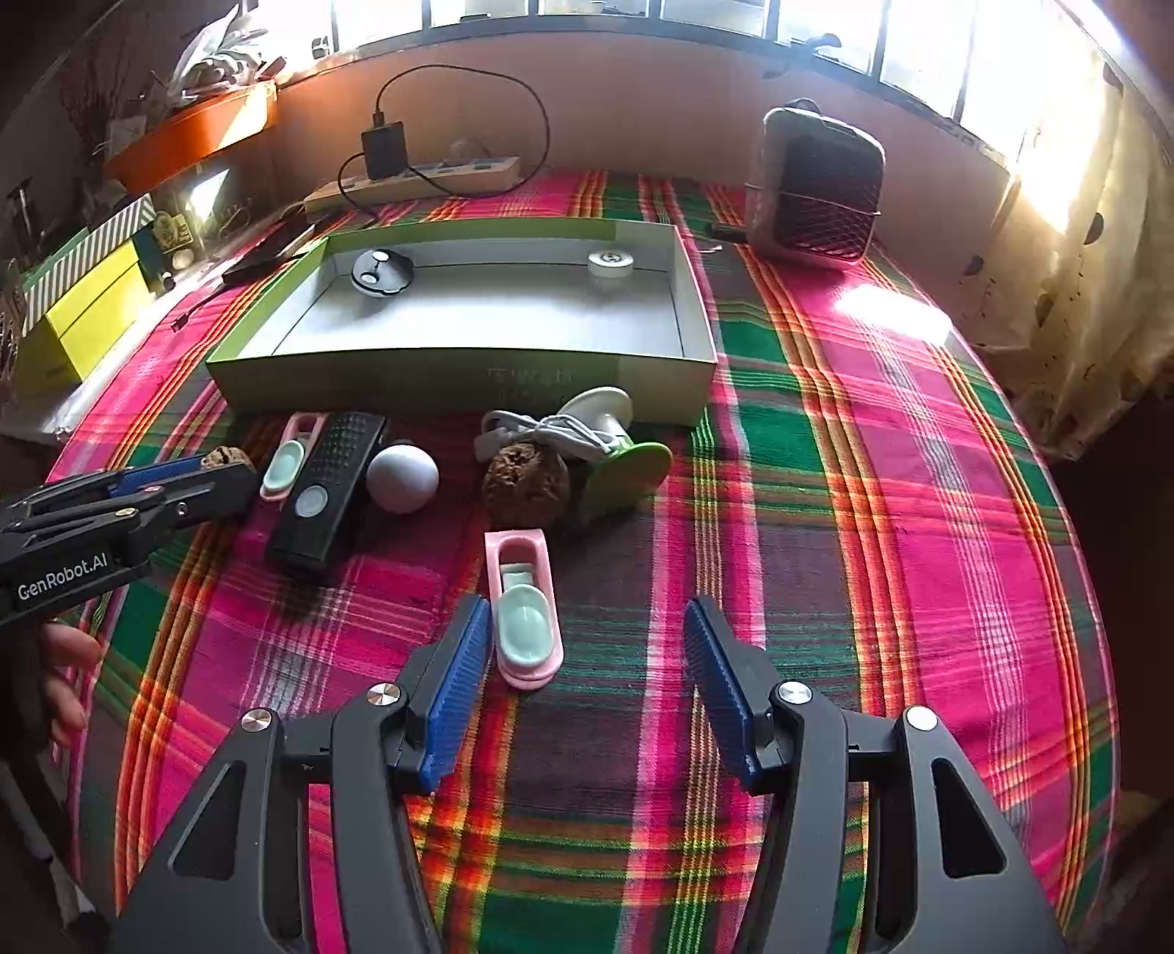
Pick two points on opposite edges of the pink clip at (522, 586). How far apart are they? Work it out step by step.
Actual size ~ 4.8 cm
Edges: (517, 531), (533, 689)
Size in the image = sqrt((533 - 517)**2 + (689 - 531)**2) = 159 px
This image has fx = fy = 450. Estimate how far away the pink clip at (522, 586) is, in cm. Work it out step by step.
Depth = focal length * actual size / size in the image = 450 * 4.8 / 159 = 13.6 cm
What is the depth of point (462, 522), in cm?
15.8
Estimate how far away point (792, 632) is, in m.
0.14
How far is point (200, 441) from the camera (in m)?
0.18
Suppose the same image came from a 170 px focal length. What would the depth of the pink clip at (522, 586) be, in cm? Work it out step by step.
Depth = focal length * actual size / size in the image = 170 * 4.8 / 159 = 5.1 cm
